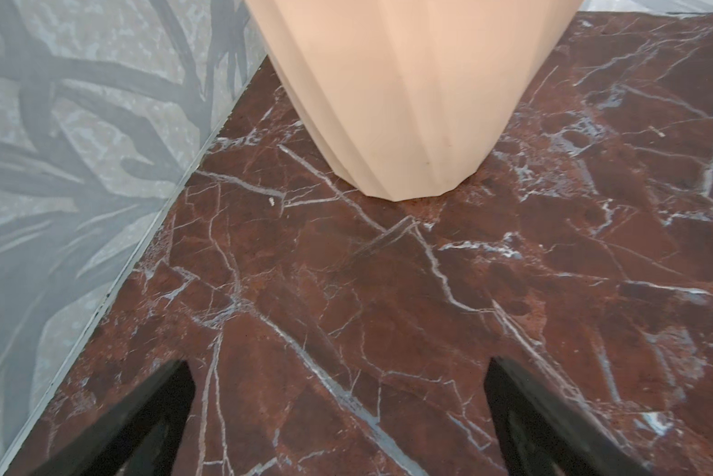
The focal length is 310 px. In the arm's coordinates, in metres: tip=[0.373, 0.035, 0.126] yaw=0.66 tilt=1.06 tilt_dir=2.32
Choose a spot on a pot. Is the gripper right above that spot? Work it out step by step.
Pot: at (413, 71)
Going straight down, the gripper lands at: (367, 396)
Error right in the picture ≈ 0.037 m
Error up in the picture ≈ 0.103 m
Picture right, in the arm's axes = (cos(yaw), sin(yaw)) = (cos(0.66), sin(0.66)) = (0.790, 0.613)
Picture up, in the arm's axes = (-sin(yaw), cos(yaw)) = (-0.613, 0.790)
Move = error right * picture right + error up * picture up = 0.037 * (0.790, 0.613) + 0.103 * (-0.613, 0.790) = (-0.034, 0.104) m
Goal = tip + move = (0.373, 0.035) + (-0.034, 0.104) = (0.339, 0.139) m
Length of the move = sqrt((-0.034)^2 + 0.104^2) = 0.109 m
Lined up (within 0.02 m)? 0.109 >= 0.02, so no
